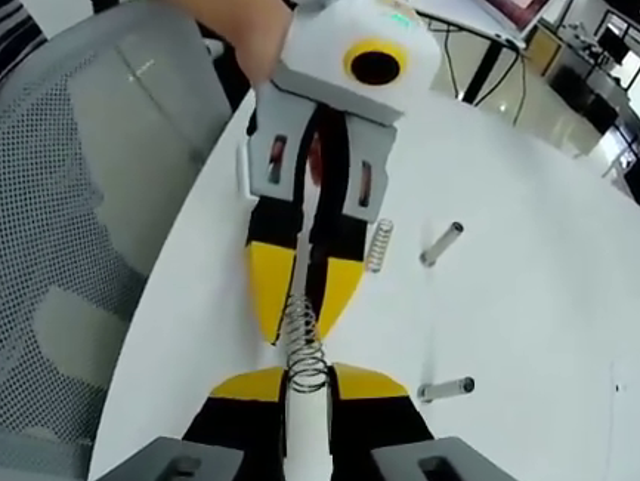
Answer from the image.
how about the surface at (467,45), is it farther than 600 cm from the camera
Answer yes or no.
no
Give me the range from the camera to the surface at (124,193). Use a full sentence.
In this image, the depth of the surface at (124,193) is roughly 23.9 cm.
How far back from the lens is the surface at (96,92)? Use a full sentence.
The surface at (96,92) has a depth from the camera of 18.8 cm.
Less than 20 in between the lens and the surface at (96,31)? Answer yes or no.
yes
